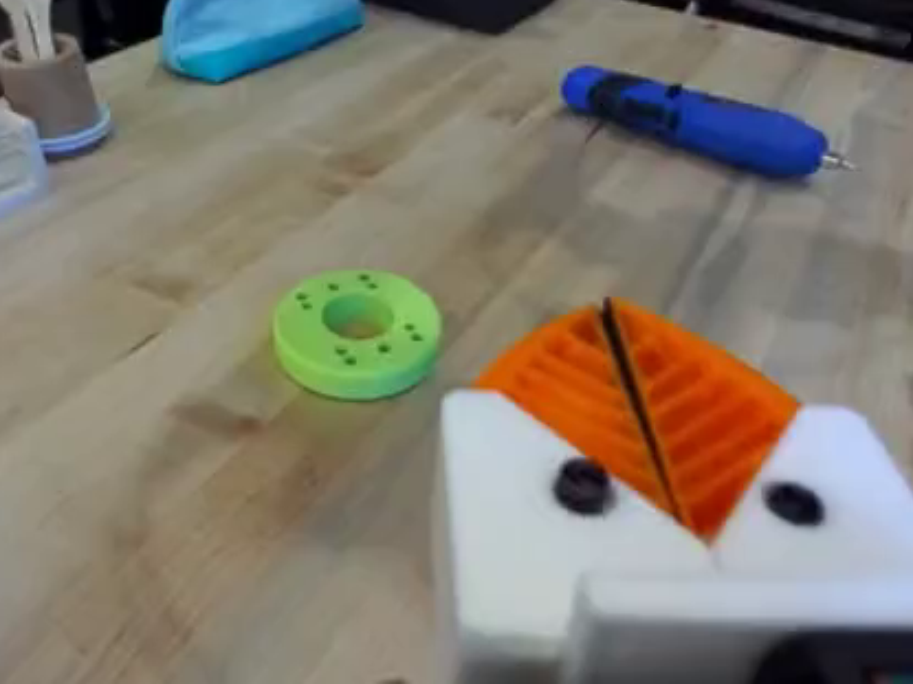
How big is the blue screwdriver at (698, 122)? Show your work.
True span ≈ 23.0 cm
Endpoints: (561, 83), (848, 166)
Apparent span = √((848 - 561)² + (166 - 83)²) = 299 px
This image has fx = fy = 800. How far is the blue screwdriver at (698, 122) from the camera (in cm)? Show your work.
Depth = focal length × true span / apparent span = 800 × 23.0 / 299 = 61.5 cm
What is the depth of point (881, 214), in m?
0.566
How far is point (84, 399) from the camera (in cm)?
39.1
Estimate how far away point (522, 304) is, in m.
0.465
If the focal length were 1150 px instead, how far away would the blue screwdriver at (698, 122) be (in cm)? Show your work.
Depth = focal length × true span / apparent span = 1150 × 23.0 / 299 = 88.5 cm
